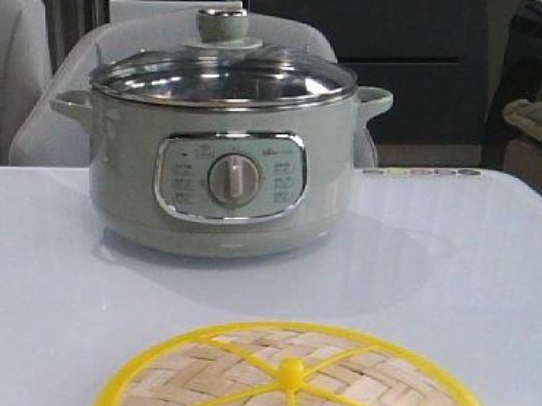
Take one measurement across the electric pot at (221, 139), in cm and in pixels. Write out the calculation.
True size ≈ 25.8 cm
Edge pixels: (92, 72), (341, 211)
Size in pixels = sqrt((341 - 92)^2 + (211 - 72)^2) = 285 px
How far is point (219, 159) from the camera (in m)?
0.552
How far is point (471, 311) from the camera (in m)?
0.545
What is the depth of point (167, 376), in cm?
41.6
